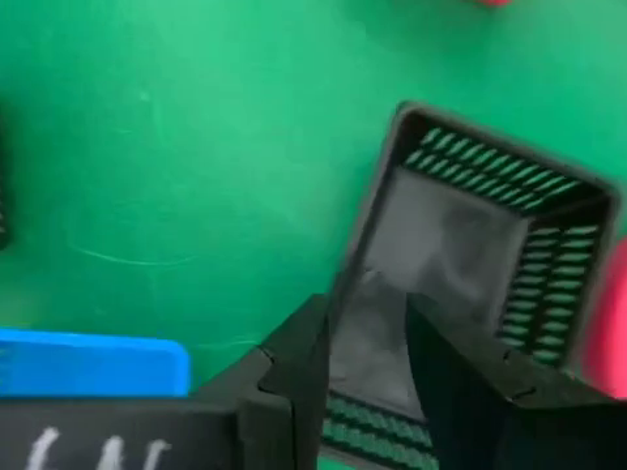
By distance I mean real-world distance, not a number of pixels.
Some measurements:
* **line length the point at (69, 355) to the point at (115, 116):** 12.3 centimetres.
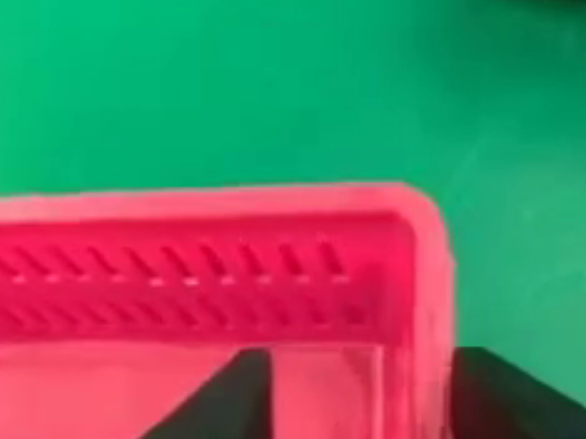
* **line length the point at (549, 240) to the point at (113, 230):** 10.6 centimetres.
